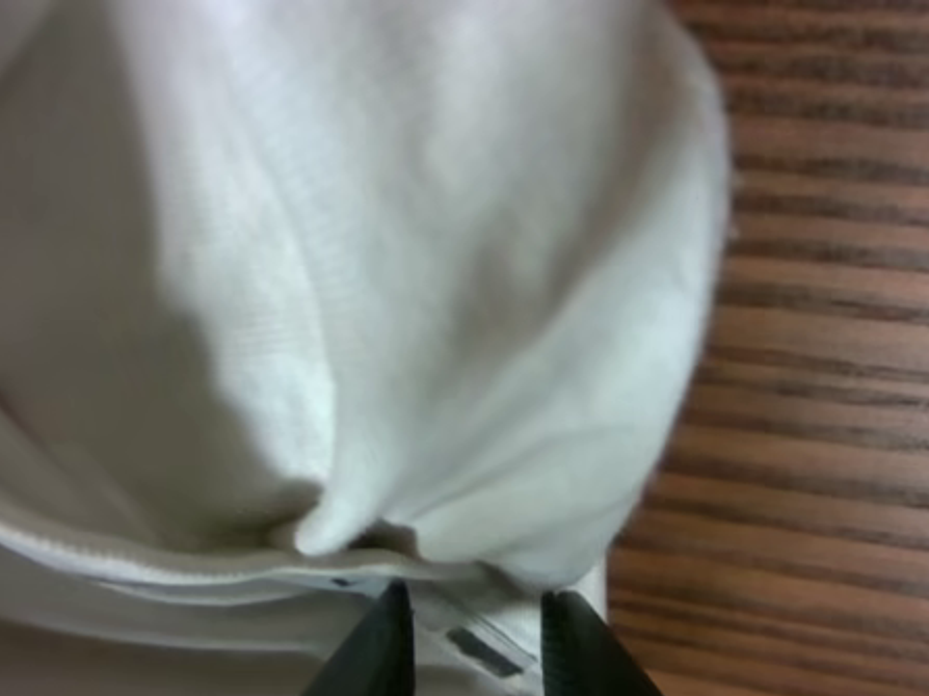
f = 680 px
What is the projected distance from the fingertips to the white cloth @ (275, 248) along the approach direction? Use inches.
Around 0.4 inches
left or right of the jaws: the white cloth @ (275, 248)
Left
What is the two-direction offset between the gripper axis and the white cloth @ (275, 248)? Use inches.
1.0 inches left, 2.0 inches up
